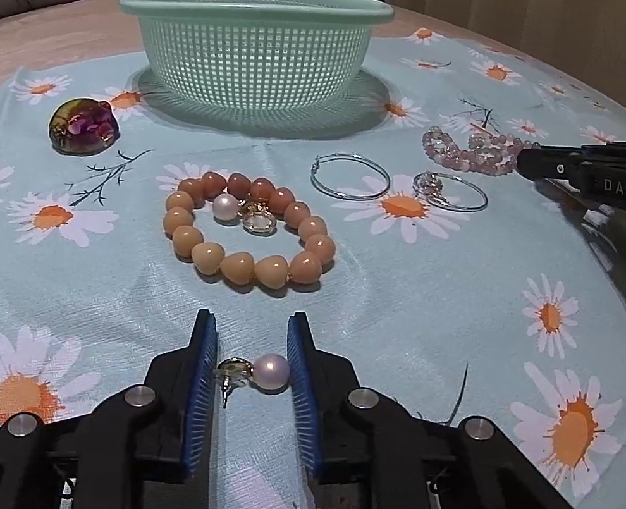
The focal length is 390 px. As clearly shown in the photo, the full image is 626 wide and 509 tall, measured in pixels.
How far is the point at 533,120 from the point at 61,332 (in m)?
0.40

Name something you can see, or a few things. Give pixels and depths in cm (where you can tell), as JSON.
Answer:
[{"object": "pearl earring", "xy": [260, 373], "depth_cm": 11.1}, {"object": "green basket", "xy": [257, 12], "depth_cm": 17.4}, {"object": "orange bead bracelet", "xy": [250, 272]}]

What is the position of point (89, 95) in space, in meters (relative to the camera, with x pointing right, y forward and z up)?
(-0.171, 0.249, 0.124)

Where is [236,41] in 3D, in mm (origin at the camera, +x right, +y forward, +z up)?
(-39, 192, 119)

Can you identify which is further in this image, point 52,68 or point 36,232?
point 52,68

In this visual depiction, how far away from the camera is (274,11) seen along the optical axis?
6.91 inches

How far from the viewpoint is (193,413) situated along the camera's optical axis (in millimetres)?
77

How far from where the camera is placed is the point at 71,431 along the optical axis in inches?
2.52

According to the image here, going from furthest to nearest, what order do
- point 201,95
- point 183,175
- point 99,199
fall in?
point 201,95 → point 183,175 → point 99,199

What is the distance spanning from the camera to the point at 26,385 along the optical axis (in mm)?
94

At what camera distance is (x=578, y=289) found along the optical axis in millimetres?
161

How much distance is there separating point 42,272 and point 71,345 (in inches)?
1.57

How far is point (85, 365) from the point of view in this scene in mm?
104

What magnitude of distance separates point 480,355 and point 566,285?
0.242 feet

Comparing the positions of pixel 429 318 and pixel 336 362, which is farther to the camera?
pixel 429 318

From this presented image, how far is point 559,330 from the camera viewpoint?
143mm

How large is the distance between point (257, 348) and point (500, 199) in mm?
164

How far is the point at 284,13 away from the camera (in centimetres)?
17.7
